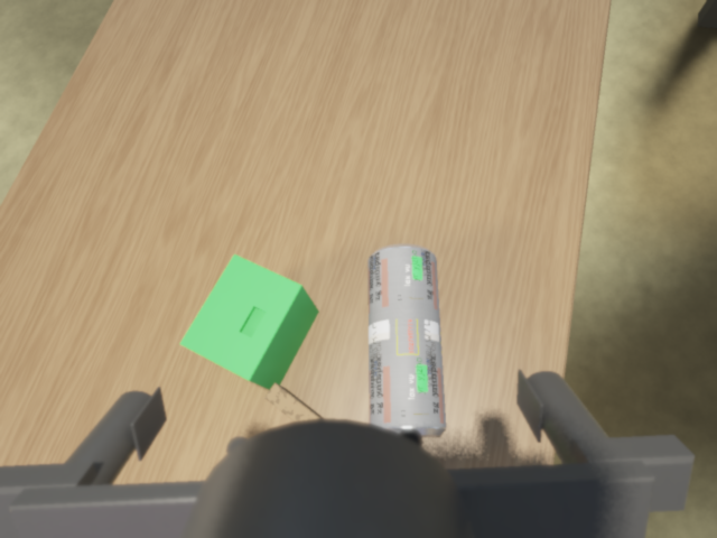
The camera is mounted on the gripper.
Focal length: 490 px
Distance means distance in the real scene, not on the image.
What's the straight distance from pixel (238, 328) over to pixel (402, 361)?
4.5 in
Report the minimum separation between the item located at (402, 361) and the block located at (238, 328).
1.7 in
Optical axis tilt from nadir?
21°
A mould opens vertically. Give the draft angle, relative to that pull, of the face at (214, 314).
90°
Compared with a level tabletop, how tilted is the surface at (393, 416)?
19°
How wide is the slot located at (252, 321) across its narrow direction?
0.4 in
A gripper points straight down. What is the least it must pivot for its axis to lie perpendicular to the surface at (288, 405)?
0°
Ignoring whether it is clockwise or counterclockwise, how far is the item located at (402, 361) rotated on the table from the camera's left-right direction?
90°
